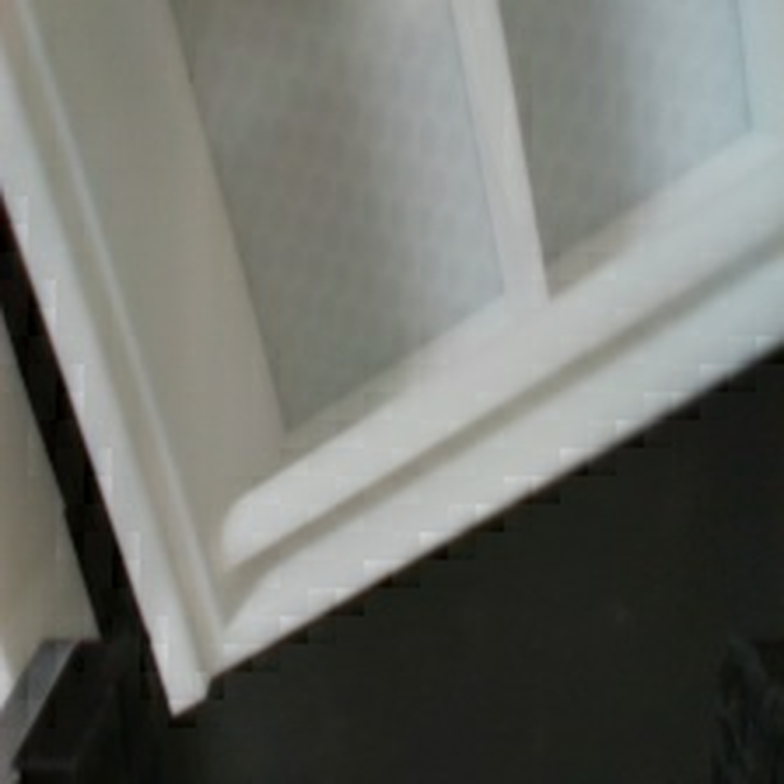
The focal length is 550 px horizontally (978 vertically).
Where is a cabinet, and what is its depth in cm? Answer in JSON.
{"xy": [386, 211], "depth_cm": 13.9}
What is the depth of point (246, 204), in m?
0.139
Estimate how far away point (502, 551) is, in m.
0.156
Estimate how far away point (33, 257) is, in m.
0.084
